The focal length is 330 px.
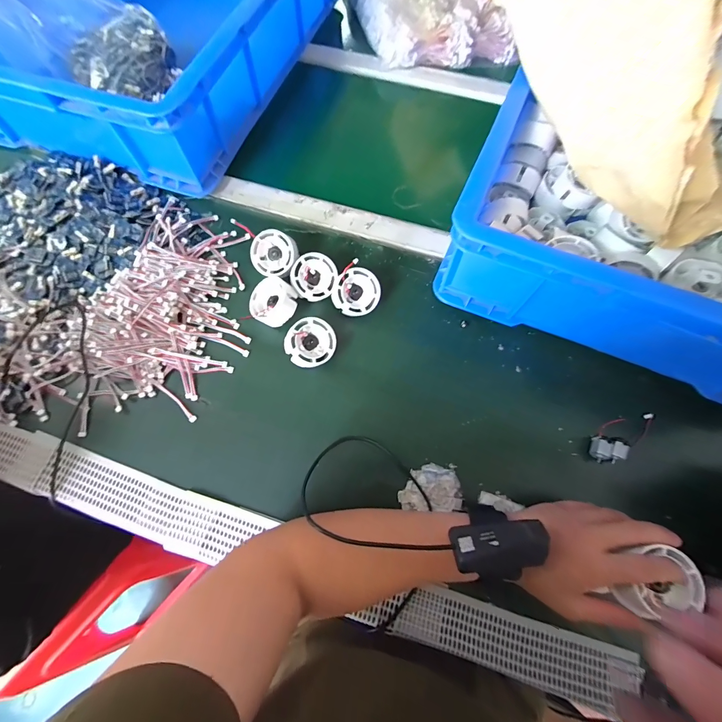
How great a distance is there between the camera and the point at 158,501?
35.5 cm

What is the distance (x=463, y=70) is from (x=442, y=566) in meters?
0.767

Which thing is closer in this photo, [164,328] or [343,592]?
[343,592]

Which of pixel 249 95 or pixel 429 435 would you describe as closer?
pixel 429 435

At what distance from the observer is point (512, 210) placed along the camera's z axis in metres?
0.388

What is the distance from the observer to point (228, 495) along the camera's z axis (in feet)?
1.162

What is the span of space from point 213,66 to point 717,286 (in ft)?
1.997

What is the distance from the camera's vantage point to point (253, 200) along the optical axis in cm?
47.4

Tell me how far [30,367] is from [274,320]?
0.280m

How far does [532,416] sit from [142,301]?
475 mm

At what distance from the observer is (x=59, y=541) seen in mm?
431

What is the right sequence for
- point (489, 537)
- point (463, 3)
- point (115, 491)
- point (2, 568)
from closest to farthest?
point (489, 537) < point (115, 491) < point (2, 568) < point (463, 3)

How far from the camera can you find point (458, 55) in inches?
22.43

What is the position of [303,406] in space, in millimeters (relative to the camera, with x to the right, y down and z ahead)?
(-66, 53, 385)

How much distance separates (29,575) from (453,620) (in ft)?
1.688

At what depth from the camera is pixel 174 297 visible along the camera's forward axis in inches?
15.72

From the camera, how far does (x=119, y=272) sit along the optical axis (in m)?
0.420

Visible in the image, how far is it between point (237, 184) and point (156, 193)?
0.368 ft

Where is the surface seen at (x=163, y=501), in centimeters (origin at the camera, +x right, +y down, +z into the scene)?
(-21.0, 14.9, 35.4)

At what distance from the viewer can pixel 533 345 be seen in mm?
408

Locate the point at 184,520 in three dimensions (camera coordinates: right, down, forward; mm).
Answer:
(-185, 167, 349)

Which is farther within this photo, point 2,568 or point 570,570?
point 2,568

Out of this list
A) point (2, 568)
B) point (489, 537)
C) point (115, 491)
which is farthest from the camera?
point (2, 568)
